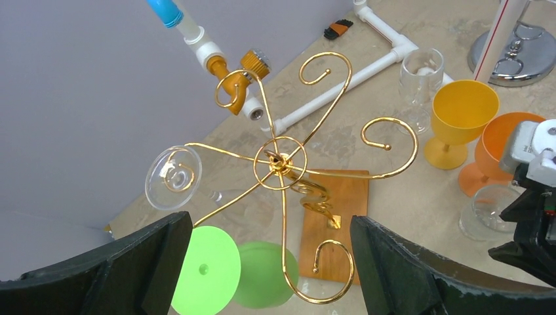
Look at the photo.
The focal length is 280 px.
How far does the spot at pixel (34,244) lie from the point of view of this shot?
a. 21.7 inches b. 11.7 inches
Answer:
a.
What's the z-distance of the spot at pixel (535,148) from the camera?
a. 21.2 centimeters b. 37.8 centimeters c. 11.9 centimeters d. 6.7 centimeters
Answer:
a.
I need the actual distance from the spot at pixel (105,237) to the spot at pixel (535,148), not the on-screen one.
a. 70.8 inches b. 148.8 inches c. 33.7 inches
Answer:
c.
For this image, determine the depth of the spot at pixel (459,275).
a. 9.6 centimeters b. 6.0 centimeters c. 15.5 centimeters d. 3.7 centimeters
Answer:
b.
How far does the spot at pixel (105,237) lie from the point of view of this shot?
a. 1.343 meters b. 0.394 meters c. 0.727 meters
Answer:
c.
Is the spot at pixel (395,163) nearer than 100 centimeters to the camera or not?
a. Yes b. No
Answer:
a.
